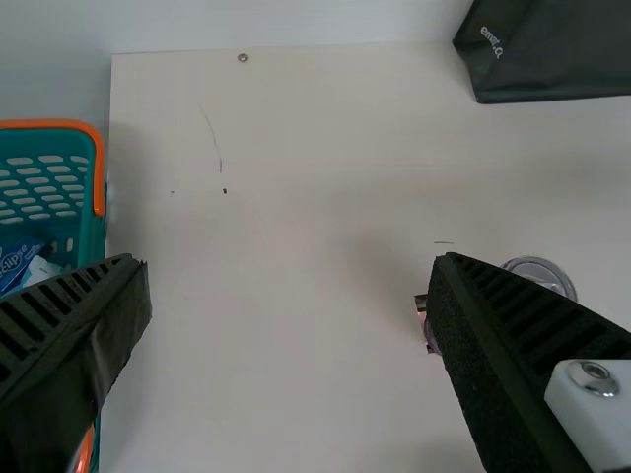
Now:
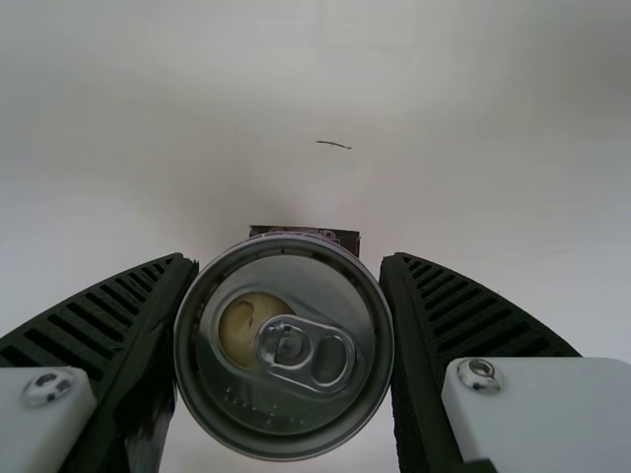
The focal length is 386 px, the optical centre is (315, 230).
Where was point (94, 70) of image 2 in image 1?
[304, 226]
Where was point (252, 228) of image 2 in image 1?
[415, 297]
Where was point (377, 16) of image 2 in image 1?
[442, 174]
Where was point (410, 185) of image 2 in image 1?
[491, 257]
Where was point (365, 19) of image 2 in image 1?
[437, 176]
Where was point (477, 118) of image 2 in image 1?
[511, 215]
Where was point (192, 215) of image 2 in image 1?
[380, 296]
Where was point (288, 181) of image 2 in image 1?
[426, 267]
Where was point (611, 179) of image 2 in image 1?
[591, 234]
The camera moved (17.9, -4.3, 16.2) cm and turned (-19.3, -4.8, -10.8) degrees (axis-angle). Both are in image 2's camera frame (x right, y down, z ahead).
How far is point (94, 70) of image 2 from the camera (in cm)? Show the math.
In image 1: (304, 226)
Lens distortion: small
Corrected for the turn = (304, 226) rotated by (19.3, 4.8, 10.8) degrees = (351, 92)
Parallax in x = 351 − 94 = 257 px
Pixels from centre = 351 − 315 = 36 px
Depth = (focal length × move right − pixels from centre × move ahead) ÷ parallax = (386 × 17.9 − 36 × 16.2) ÷ 257 = (6909.4 − 583.2) ÷ 257 = 6326.2 ÷ 257 = 24.6 cm
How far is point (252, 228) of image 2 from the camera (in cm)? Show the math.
In image 1: (415, 297)
Lens distortion: small
Corrected for the turn = (415, 297) rotated by (19.3, 4.8, 10.8) degrees = (447, 188)
Parallax in x = 447 − 252 = 195 px
Pixels from centre = 447 − 315 = 132 px
Depth = (focal length × move right − pixels from centre × move ahead) ÷ parallax = (386 × 17.9 − 132 × 16.2) ÷ 195 = (6909.4 − 2138.4) ÷ 195 = 4771 ÷ 195 = 24.5 cm
